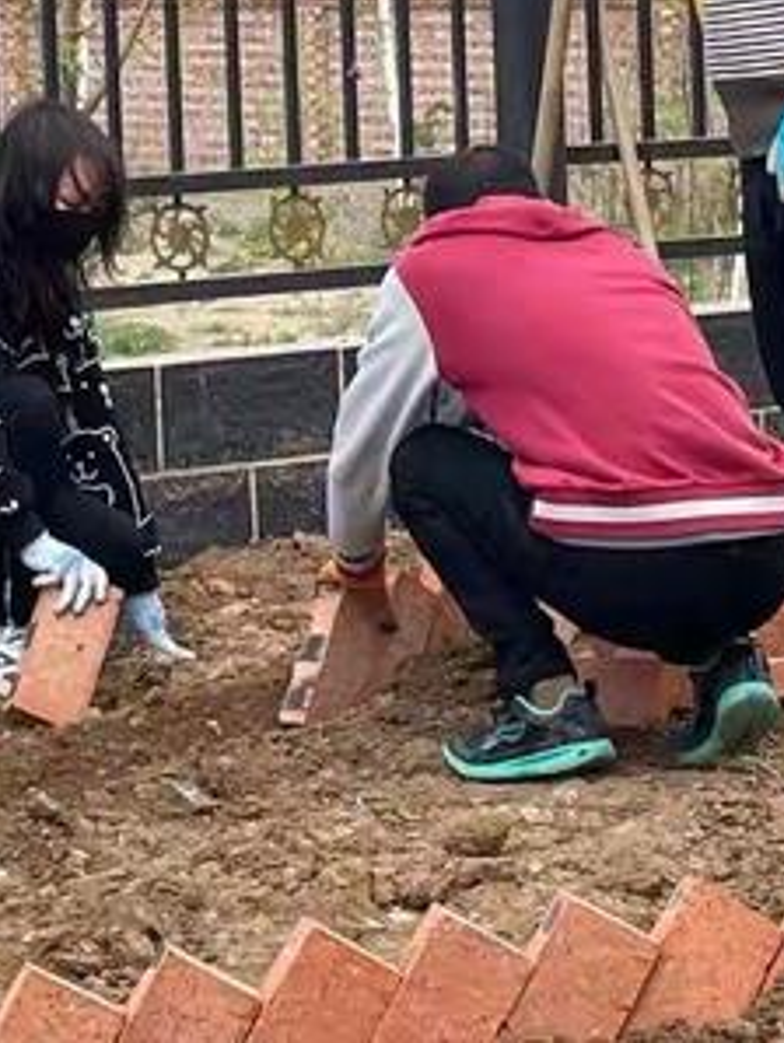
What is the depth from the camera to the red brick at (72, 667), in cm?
487.5
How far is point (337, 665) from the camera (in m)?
4.836
